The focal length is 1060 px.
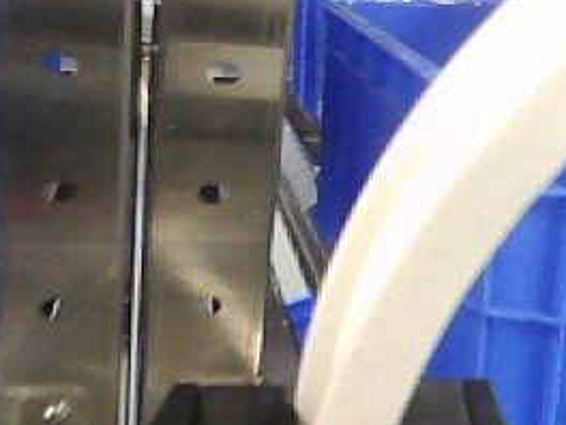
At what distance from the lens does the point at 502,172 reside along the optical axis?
0.083 metres

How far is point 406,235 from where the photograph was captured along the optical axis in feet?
0.284

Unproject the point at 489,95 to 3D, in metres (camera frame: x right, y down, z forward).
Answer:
(0.017, -0.009, 0.083)

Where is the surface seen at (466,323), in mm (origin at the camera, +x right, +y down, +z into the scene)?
(70, 42, 406)

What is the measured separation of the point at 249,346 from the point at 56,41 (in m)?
0.155

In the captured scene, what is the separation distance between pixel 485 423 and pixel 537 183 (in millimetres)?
29

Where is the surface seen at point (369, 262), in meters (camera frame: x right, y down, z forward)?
(0.008, 0.004, 0.092)

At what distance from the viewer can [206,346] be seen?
1.393 feet

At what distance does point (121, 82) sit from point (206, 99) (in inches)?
1.22

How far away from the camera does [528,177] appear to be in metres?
0.083

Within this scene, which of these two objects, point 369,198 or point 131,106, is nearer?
point 369,198

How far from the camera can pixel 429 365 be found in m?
0.435

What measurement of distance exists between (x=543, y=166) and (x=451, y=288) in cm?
1.3

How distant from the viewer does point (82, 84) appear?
35.9 centimetres

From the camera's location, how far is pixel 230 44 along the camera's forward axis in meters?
0.365

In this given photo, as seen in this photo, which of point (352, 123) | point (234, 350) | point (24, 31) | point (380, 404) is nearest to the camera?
point (380, 404)

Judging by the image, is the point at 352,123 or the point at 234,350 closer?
the point at 234,350

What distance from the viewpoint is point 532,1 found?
8.7cm

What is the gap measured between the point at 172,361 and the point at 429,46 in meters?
0.427

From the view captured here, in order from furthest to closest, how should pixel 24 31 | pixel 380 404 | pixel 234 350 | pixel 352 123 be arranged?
pixel 352 123
pixel 234 350
pixel 24 31
pixel 380 404

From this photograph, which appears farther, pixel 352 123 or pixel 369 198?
pixel 352 123

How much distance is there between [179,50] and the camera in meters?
0.364

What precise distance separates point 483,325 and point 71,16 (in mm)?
185
